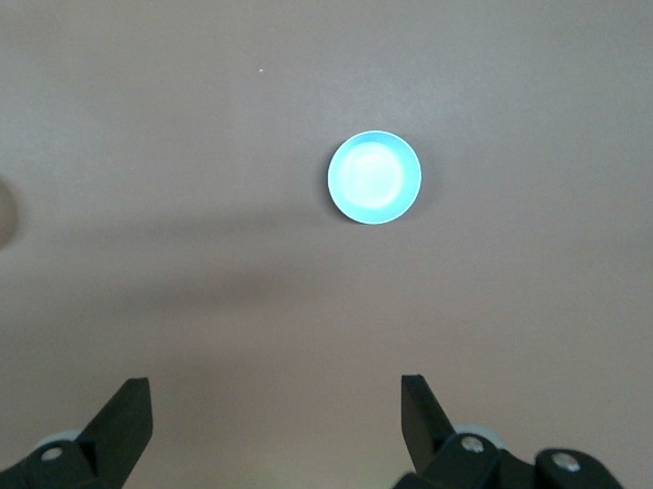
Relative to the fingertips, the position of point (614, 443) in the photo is lower.
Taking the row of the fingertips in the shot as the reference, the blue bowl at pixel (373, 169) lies above it.
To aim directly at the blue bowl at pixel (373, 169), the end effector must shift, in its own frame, up.
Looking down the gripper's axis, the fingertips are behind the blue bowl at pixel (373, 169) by 16.7 inches.
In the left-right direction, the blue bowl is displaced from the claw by 4.3 inches right.
